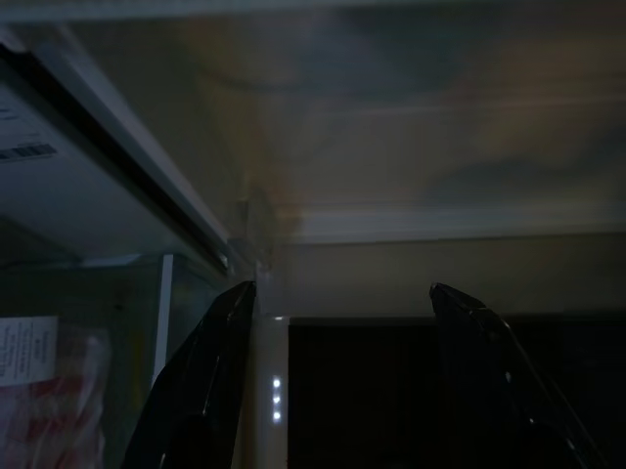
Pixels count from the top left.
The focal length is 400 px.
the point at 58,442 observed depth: 13 inches
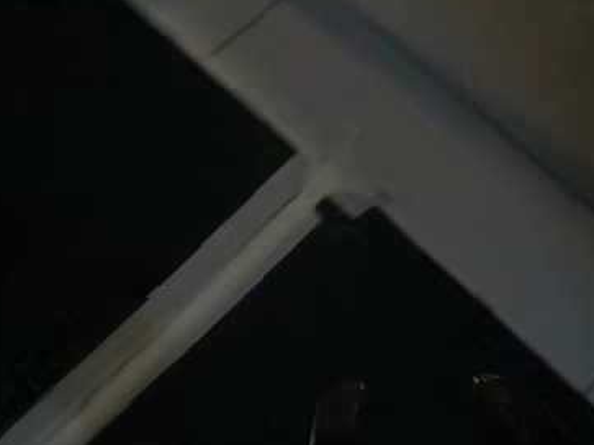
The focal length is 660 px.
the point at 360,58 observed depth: 28 inches
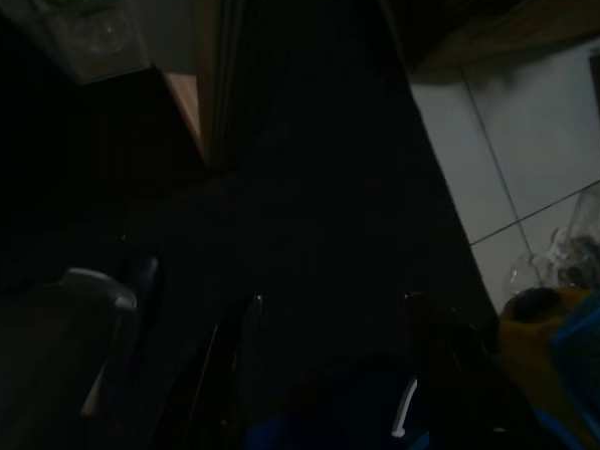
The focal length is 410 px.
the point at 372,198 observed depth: 26 inches
